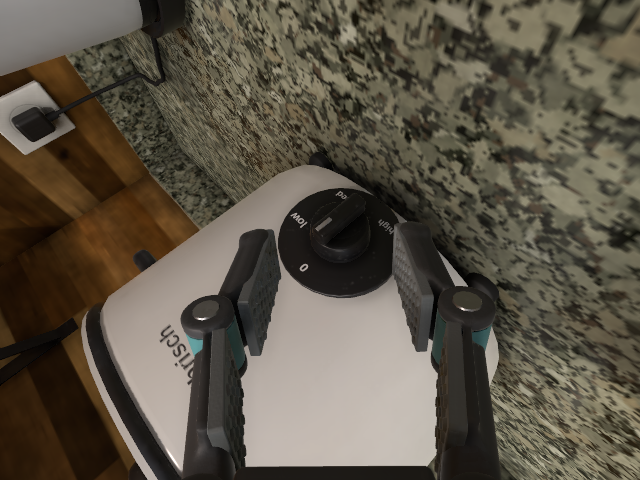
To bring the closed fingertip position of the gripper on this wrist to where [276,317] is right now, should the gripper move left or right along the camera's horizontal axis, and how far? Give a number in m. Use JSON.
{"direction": "left", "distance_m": 0.028}

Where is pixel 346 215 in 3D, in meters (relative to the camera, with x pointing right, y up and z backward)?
(0.014, 0.013, -0.181)

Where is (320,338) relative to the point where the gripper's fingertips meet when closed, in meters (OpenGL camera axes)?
(-0.006, -0.038, -0.043)

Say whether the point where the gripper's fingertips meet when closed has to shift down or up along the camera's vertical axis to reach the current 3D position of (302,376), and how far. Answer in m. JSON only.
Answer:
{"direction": "down", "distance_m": 0.055}

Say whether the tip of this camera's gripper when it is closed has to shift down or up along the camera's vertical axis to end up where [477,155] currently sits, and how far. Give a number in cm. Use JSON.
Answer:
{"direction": "up", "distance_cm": 4.9}

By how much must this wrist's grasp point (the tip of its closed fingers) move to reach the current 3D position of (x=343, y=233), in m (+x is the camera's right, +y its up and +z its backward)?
(0.007, 0.015, -0.052)

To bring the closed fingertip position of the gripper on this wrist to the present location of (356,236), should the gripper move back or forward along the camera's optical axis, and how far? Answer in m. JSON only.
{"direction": "forward", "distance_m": 0.051}

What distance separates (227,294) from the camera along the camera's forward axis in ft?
0.358

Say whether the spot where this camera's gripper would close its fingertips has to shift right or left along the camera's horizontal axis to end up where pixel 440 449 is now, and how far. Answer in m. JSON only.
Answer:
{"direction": "right", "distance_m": 0.021}

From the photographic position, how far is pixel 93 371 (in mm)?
178

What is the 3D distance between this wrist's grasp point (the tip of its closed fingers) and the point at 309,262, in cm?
6.1

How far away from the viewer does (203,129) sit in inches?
19.33

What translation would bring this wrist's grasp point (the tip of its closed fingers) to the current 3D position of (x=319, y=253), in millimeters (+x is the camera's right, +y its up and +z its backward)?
(-6, 4, -58)

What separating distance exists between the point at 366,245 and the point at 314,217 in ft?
0.106

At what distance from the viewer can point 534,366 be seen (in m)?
0.233

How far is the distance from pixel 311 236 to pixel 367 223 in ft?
0.102

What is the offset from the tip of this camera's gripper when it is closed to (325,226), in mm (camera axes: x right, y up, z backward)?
(-3, 18, -42)

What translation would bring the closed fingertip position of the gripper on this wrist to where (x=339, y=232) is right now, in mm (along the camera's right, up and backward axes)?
(5, 16, -51)

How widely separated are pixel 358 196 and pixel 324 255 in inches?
1.43

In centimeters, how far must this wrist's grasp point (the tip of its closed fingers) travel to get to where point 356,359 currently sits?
6.5
